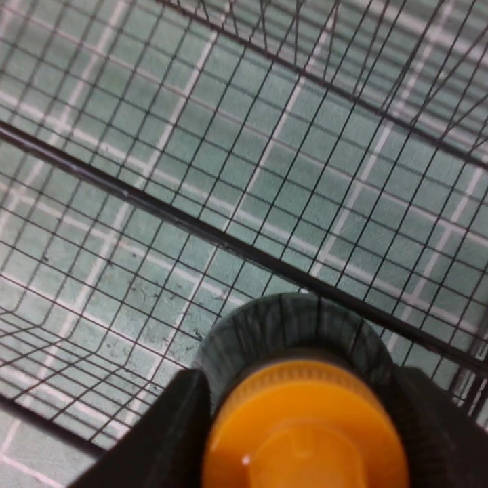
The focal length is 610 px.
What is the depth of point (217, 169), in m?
0.292
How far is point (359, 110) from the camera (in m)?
0.292
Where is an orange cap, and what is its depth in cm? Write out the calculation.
Location: (304, 431)
Opposite edges: (213, 423), (392, 423)
Span in the image = 392 - 213 = 179 px
Actual span: about 2.6 cm
Distance from the camera = focal length * actual span / span in the image = 610 * 2.6 / 179 = 8.9 cm
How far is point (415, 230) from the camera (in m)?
0.294
